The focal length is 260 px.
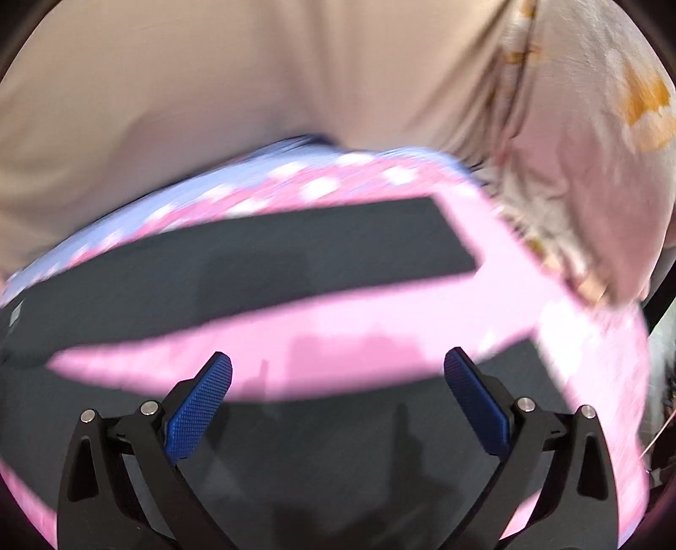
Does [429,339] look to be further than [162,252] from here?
No

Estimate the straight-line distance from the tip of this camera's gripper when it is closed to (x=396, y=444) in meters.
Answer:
0.08

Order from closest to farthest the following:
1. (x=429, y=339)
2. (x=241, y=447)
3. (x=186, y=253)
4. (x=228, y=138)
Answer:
(x=241, y=447)
(x=429, y=339)
(x=186, y=253)
(x=228, y=138)

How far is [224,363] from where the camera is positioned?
105mm

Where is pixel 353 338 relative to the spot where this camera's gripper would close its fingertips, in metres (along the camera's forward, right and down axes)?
(0.065, 0.010, 0.011)

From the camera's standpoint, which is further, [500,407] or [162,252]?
[162,252]

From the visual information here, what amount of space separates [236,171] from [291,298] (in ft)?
0.91

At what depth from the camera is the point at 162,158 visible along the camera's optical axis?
0.30 m

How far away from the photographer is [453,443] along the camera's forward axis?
5.28 inches

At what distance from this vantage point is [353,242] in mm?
258

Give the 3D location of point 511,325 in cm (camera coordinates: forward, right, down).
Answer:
(19.0, 15.3, 4.4)

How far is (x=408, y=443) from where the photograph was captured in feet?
0.46

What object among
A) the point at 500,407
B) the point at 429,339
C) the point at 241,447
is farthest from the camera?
the point at 429,339

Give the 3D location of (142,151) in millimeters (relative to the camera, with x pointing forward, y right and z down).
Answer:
(261, -282, -179)

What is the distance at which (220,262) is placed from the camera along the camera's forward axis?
247 mm

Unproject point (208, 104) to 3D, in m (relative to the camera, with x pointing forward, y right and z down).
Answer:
(0.259, -0.175, -0.230)

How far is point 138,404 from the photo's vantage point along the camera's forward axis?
14.8 centimetres

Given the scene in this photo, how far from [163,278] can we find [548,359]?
386 millimetres

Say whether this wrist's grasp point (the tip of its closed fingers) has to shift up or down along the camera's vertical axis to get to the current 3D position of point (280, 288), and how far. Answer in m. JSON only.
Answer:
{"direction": "up", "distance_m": 0.026}

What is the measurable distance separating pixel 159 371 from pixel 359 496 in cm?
18.3

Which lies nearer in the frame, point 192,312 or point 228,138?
point 192,312

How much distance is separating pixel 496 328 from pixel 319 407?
15.7cm

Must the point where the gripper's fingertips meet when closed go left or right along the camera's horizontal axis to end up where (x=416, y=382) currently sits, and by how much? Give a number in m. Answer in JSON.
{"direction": "right", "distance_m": 0.054}

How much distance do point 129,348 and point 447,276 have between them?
0.32m

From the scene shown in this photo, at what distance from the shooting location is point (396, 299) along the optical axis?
0.711ft

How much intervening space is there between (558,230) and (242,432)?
418 millimetres

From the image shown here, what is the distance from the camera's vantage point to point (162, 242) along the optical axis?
0.924 ft
